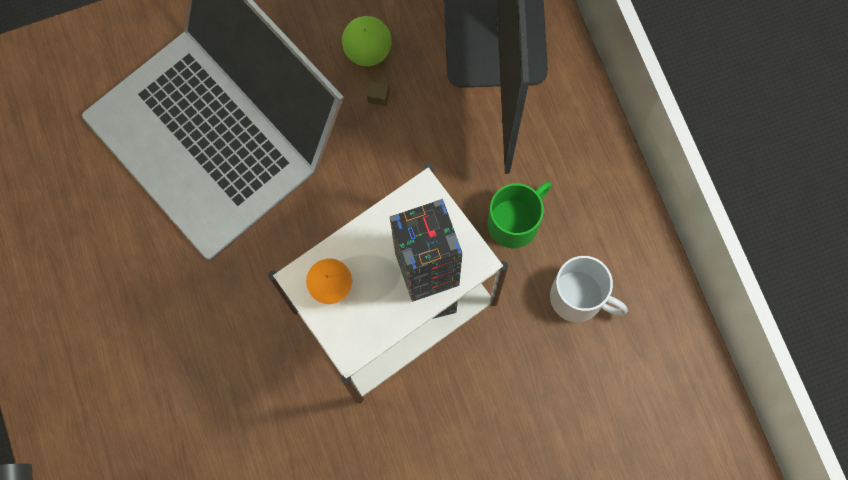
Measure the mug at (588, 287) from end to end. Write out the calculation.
Actual size ≈ 9.7 cm
Edge pixels: (550, 294), (612, 283)
Size in pixels = sqrt((612 - 550)^2 + (294 - 283)^2) = 63 px
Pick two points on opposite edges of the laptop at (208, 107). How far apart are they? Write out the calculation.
Actual size ≈ 33.8 cm
Edge pixels: (157, 53), (289, 193)
Size in pixels = sqrt((289 - 157)^2 + (193 - 53)^2) = 192 px
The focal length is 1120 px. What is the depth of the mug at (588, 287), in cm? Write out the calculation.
Depth = focal length * actual size / size in pixels = 1120 * 9.7 / 63 = 172.4 cm
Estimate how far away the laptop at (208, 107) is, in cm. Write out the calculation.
Depth = focal length * actual size / size in pixels = 1120 * 33.8 / 192 = 197.2 cm
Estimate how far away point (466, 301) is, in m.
1.784
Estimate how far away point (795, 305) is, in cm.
257.6
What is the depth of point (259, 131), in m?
1.858
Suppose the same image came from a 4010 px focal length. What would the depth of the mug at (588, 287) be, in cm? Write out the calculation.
Depth = focal length * actual size / size in pixels = 4010 * 9.7 / 63 = 617.4 cm
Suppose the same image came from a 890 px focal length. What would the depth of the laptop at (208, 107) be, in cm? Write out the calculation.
Depth = focal length * actual size / size in pixels = 890 * 33.8 / 192 = 156.7 cm
